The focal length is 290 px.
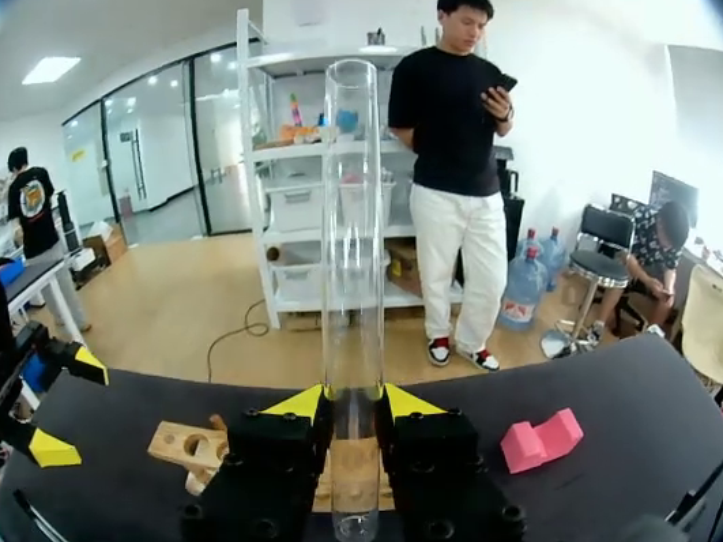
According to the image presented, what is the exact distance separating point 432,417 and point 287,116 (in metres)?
1.81

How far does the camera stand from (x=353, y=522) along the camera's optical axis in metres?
0.08

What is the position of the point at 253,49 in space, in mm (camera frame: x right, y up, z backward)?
(-1078, 2253, -2116)

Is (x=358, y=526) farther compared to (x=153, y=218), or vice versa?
(x=153, y=218)

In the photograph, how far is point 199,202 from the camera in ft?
9.91

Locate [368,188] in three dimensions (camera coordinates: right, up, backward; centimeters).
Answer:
(0.2, 2.8, -9.5)

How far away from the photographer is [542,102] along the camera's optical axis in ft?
4.80

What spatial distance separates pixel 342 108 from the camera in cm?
9.7

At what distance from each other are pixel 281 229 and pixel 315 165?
559 millimetres

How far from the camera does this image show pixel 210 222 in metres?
3.21

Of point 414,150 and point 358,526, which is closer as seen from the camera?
point 358,526

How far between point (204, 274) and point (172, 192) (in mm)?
2050

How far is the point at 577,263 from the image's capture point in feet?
3.59

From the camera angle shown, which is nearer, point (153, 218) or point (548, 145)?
point (548, 145)

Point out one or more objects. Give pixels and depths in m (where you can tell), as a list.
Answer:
- pink block [539,439]: 0.222 m
- clear glass test tube [349,238]

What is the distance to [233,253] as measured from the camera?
2.69m

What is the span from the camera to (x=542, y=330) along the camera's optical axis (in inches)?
59.76

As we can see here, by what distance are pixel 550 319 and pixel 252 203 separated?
6.308ft
